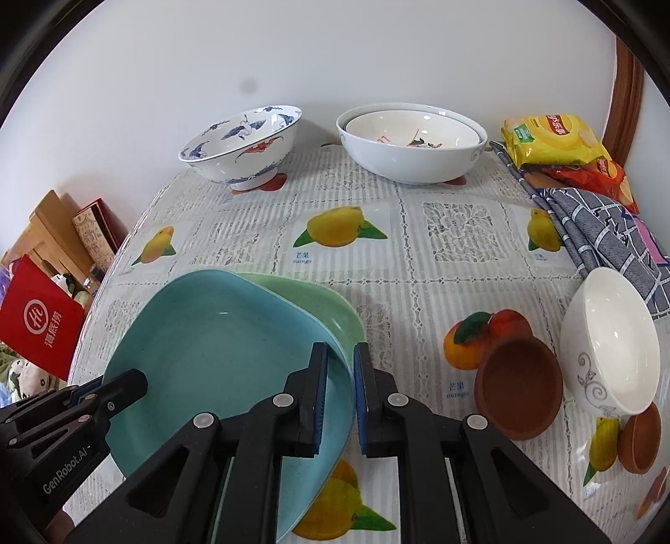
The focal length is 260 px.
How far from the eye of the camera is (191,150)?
0.960ft

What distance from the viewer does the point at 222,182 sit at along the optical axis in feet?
0.95

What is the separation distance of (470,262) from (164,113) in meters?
0.56

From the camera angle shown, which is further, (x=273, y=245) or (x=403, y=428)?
(x=273, y=245)

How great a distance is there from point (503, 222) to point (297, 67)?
1.220ft

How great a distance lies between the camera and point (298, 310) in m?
0.13

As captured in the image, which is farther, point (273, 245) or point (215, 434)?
point (273, 245)

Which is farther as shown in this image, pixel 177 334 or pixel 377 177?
pixel 377 177

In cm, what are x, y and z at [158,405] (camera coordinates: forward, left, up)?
(12.0, 11.4, -7.5)

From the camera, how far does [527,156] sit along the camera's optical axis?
0.869ft

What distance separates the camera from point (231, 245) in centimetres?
25.9

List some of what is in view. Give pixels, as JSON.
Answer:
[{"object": "small white bowl", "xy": [612, 339]}, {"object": "pale green plate", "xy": [318, 301]}, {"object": "checked cloth", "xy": [599, 230]}]

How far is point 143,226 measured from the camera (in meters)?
0.32

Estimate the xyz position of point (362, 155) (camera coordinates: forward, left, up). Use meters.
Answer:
(0.260, -0.024, 0.144)

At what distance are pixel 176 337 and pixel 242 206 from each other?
8.22 inches

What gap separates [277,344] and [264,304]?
0.94 inches

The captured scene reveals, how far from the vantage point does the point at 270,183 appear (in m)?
0.33

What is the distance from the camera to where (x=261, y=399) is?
0.418 feet
